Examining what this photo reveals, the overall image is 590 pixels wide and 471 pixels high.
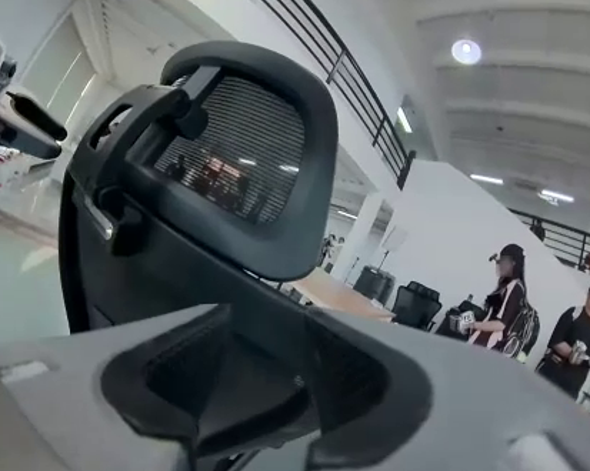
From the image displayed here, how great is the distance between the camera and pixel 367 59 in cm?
267.8

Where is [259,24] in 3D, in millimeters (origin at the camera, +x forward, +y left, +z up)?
(1334, 270, 1853)

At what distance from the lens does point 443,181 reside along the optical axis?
3.724 m

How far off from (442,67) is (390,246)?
4.576 metres

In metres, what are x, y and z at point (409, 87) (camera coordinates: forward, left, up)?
(3.526, -2.438, 2.883)

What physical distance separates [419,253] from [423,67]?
3897 millimetres

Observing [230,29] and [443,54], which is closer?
[230,29]

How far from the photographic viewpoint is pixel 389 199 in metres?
3.940

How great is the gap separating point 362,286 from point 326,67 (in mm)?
3287

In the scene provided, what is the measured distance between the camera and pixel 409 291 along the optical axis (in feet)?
9.608

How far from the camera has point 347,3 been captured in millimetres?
2008

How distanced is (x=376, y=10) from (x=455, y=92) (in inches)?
136.04

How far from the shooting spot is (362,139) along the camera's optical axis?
2.786m

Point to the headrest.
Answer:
(237, 161)

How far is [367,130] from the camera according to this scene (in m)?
3.109

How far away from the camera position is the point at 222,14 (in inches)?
44.09

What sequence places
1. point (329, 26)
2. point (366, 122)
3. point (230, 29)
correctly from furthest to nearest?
point (366, 122)
point (329, 26)
point (230, 29)

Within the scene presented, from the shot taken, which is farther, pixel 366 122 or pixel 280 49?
pixel 366 122
